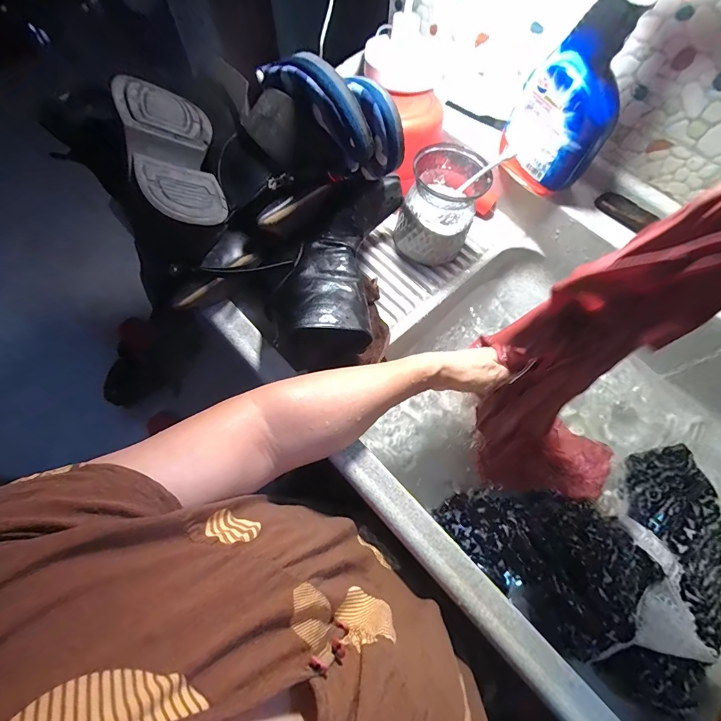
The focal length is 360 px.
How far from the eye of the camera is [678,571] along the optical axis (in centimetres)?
46.6

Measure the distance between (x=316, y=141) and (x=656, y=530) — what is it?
2.138ft

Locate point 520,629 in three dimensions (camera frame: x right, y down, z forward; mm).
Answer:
(146, 246, 328)

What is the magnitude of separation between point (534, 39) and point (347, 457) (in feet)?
1.947

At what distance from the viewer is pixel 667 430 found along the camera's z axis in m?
0.554

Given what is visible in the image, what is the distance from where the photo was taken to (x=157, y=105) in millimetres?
379

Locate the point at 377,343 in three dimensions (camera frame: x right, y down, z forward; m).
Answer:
(0.022, -0.022, 0.459)

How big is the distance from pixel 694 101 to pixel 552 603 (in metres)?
0.612

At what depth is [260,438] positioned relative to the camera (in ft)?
1.006

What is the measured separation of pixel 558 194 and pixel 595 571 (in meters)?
0.498

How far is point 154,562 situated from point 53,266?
1185 mm

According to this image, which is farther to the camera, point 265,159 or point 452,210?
point 452,210

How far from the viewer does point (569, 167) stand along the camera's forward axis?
18.41 inches

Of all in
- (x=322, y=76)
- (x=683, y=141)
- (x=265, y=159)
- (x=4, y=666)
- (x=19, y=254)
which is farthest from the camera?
(x=19, y=254)

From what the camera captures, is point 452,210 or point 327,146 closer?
point 327,146

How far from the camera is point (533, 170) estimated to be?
495 millimetres

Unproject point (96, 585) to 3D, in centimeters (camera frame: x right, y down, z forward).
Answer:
(-12.5, 10.7, 17.0)

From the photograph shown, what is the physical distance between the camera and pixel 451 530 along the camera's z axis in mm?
489

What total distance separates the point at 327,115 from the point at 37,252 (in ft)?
3.278

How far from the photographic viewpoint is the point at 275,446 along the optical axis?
0.314 metres

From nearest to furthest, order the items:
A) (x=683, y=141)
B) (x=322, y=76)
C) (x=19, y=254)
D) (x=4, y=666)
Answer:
(x=4, y=666), (x=322, y=76), (x=683, y=141), (x=19, y=254)

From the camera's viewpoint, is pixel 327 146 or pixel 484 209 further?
pixel 484 209

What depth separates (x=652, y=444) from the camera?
55.5 cm
